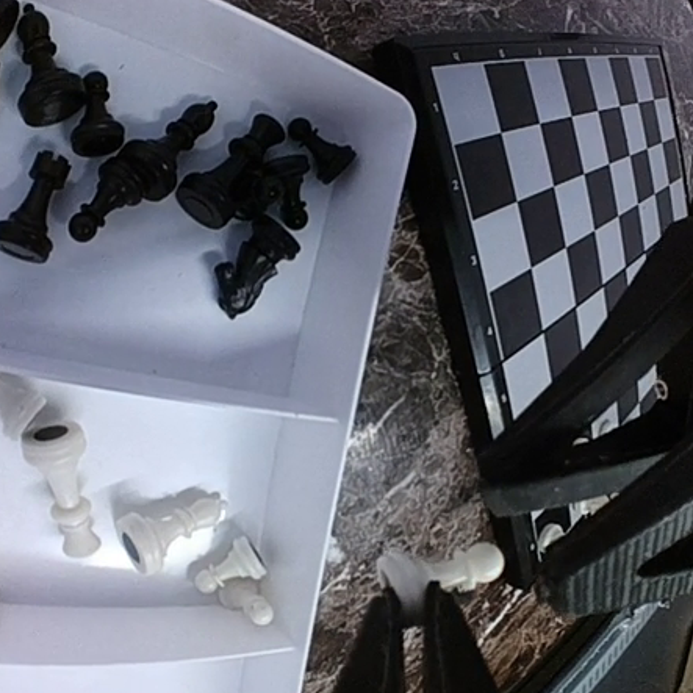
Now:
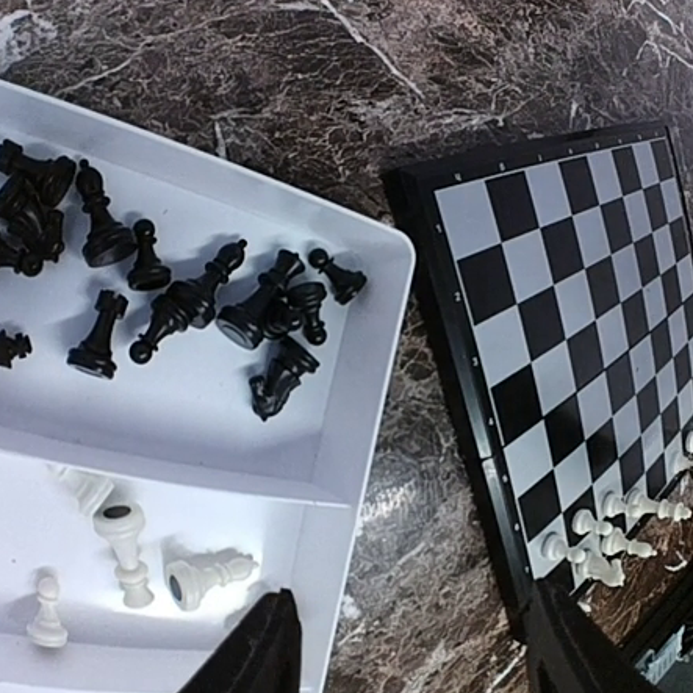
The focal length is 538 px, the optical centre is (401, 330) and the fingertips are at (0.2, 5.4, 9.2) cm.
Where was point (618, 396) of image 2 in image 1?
[616, 314]
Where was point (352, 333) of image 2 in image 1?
[338, 216]
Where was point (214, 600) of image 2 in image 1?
[177, 552]
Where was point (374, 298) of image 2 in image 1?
[365, 173]
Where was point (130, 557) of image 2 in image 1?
[69, 492]
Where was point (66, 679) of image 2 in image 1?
out of view
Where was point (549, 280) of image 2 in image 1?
[549, 181]
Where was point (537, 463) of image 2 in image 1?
[536, 381]
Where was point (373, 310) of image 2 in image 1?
[363, 188]
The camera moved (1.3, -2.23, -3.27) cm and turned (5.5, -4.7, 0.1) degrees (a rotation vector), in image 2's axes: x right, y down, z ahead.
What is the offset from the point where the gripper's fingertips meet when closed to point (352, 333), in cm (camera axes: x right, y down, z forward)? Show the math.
In image 1: (338, 216)
Lens distortion: small
With the camera's turn undone = (338, 216) rotated by (-5.5, 4.7, -0.1) degrees = (383, 270)
Parallax in y = 270 − 333 = -63 px
Pixels from centre = 270 − 330 = -60 px
Depth = (focal length × move down − pixels from centre × move ahead) / parallax = (538 × (-2.23) − (-60) × (-3.27)) / (-63) = (-1199.74 − 196.2) / (-63) = -1395.94 / (-63) = 22.2 cm
Right of the camera = (x − centre x) × depth / focal length = (352 − 401) × 22.2 / 538 = -2.0 cm
Down from the camera = (y − centre y) × depth / focal length = (333 − 330) × 22.2 / 538 = 0.1 cm
From the fingertips = (right, down, depth) − fingertips = (-2.0, 0.1, 22.2) − (0.2, 5.4, 9.2) = (-2.2, -5.3, 13.0) cm
Between the fingers? no
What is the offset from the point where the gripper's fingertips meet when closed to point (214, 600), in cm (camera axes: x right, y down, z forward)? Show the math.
In image 1: (177, 552)
Lens distortion: too large to triangulate
Depth ≈ 18.8 cm
Right of the camera ≈ -7.5 cm
Down from the camera ≈ 10.8 cm
From the fingertips = (right, down, depth) − fingertips = (-7.5, 10.8, 18.8) − (0.2, 5.4, 9.2) = (-7.7, 5.4, 9.6) cm
Between the fingers? no
